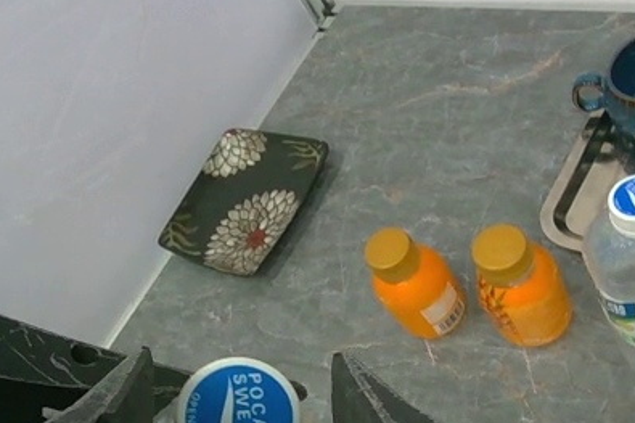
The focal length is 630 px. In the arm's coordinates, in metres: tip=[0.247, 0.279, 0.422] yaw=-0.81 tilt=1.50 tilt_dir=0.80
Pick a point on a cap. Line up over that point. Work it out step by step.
Cap: at (238, 410)
Where the gripper would land: (243, 367)
Offset right in the picture ≈ -0.002 m
Offset up in the picture ≈ -0.011 m
Picture right, in the arm's axes = (cos(yaw), sin(yaw)) = (cos(-0.81), sin(-0.81)) = (0.689, -0.724)
Picture up, in the arm's axes = (-sin(yaw), cos(yaw)) = (0.724, 0.689)
Move = offset right × picture right + offset up × picture up = -0.002 × (0.689, -0.724) + (-0.011) × (0.724, 0.689) = (-0.009, -0.006) m
New position = tip + move = (0.247, 0.279) + (-0.009, -0.006) = (0.238, 0.273) m
Length of the move = √((-0.009)² + (-0.006)²) = 0.011 m
Lined up before moving (within 0.02 m)? 0.011 < 0.02, so yes
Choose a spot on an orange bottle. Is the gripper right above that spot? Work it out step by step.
Orange bottle: at (417, 285)
Where the gripper would land: (243, 367)
Offset right in the picture ≈ -0.035 m, after correcting for the viewing angle (in raw pixels, the point is right of the landing spot)
Offset up in the picture ≈ 0.224 m
Picture right, in the arm's axes = (cos(yaw), sin(yaw)) = (cos(-0.81), sin(-0.81)) = (0.689, -0.724)
Picture up, in the arm's axes = (-sin(yaw), cos(yaw)) = (0.724, 0.689)
Move = offset right × picture right + offset up × picture up = -0.035 × (0.689, -0.724) + 0.224 × (0.724, 0.689) = (0.138, 0.180) m
New position = tip + move = (0.247, 0.279) + (0.138, 0.180) = (0.385, 0.459) m
Length of the move = √(0.138² + 0.180²) = 0.227 m
Lined up (within 0.02 m)? 0.227 ≥ 0.02, so no
